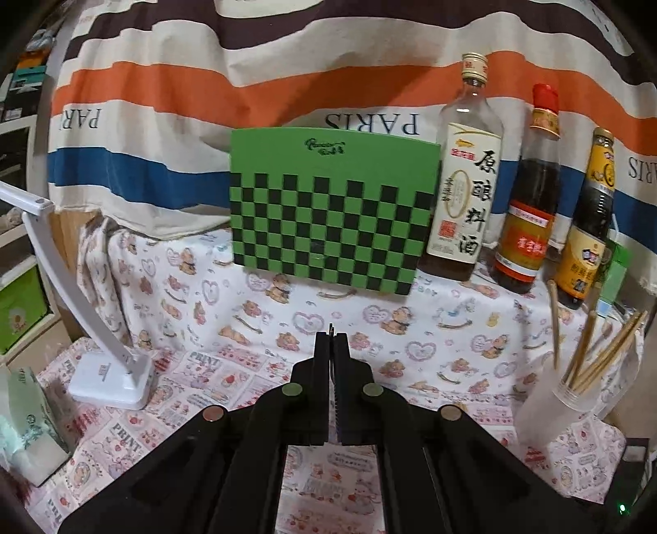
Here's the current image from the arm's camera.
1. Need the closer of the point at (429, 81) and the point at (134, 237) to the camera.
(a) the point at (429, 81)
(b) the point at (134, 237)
(a)
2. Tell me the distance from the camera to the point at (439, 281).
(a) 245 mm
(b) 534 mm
(a)
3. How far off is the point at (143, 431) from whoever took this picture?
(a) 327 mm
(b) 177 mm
(b)
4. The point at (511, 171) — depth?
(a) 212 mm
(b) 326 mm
(a)
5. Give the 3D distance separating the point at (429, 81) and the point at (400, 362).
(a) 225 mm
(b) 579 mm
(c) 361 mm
(c)
